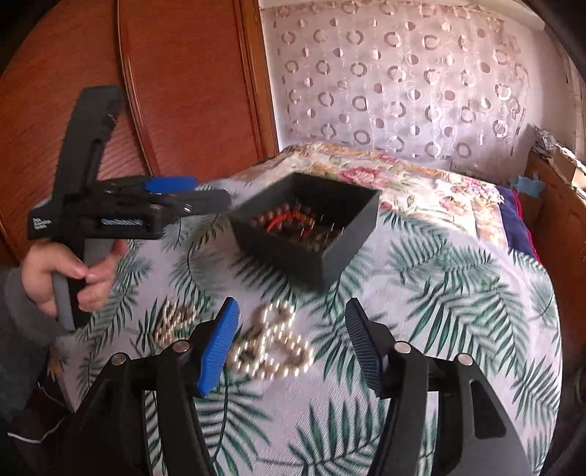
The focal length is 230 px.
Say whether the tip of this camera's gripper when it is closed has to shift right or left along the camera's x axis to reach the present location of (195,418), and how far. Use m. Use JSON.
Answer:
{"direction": "left", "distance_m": 0.029}

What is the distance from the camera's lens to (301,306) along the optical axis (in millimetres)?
213

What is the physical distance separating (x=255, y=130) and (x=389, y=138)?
1207 millimetres

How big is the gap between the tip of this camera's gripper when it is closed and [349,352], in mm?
80

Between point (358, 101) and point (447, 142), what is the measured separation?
85.4 centimetres

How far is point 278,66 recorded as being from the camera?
1.696 meters

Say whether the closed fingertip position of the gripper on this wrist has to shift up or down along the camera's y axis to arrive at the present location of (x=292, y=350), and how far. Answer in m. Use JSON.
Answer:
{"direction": "down", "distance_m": 0.049}

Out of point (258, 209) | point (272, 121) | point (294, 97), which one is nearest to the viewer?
point (258, 209)

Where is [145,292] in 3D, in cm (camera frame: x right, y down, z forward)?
(-19.3, 5.9, 24.9)

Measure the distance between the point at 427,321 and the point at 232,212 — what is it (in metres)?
0.236

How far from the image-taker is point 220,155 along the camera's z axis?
1088mm

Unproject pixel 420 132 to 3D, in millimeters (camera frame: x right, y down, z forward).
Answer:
(1097, -982, 1513)

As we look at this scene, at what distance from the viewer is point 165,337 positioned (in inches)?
7.53

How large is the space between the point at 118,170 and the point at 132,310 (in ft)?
2.513

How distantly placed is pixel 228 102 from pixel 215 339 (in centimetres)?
126.7

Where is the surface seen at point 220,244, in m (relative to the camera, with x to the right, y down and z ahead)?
(-0.099, -0.004, 0.303)

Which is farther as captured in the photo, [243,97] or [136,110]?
[243,97]

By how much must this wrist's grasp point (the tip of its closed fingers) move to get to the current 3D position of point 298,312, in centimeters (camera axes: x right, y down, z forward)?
(0.5, 2.5, 7.9)

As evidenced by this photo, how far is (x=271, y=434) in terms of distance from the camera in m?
0.124

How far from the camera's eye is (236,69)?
3.069ft

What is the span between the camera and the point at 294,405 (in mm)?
141

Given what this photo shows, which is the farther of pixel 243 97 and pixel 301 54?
pixel 301 54

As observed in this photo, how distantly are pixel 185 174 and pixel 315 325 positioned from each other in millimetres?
1007

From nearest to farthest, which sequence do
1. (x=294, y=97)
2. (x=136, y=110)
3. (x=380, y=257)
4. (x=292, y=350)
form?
(x=292, y=350) < (x=380, y=257) < (x=136, y=110) < (x=294, y=97)

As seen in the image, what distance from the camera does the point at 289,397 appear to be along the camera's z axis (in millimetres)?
147

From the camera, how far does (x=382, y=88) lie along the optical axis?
143.4 cm

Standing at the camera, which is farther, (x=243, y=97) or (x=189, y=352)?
(x=243, y=97)
